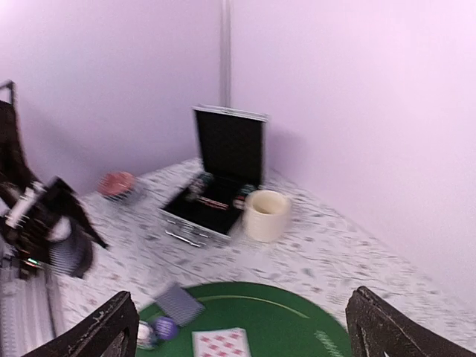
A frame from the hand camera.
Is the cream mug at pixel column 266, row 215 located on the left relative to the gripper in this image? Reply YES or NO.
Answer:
NO
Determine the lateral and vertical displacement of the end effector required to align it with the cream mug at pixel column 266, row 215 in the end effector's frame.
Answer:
58 mm to the right and 211 mm down
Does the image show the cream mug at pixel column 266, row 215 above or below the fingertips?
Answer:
Above
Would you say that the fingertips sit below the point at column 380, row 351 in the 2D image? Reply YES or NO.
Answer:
NO
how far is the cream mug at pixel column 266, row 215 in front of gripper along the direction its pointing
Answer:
About 384 mm
